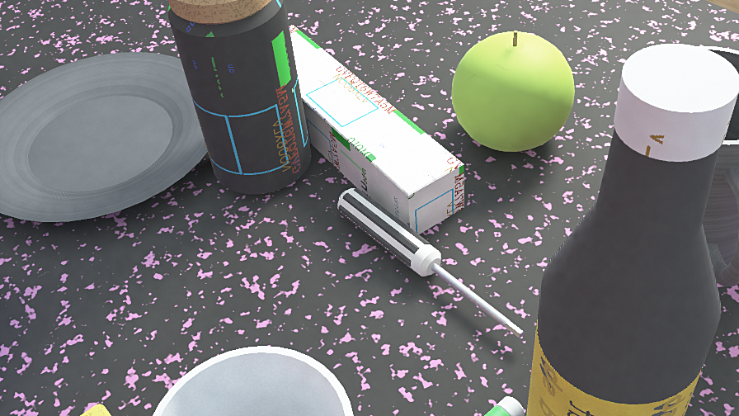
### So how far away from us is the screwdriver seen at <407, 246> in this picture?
~46.9 cm.

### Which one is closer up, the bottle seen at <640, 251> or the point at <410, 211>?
The bottle seen at <640, 251>.

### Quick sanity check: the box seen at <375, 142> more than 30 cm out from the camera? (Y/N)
Y.

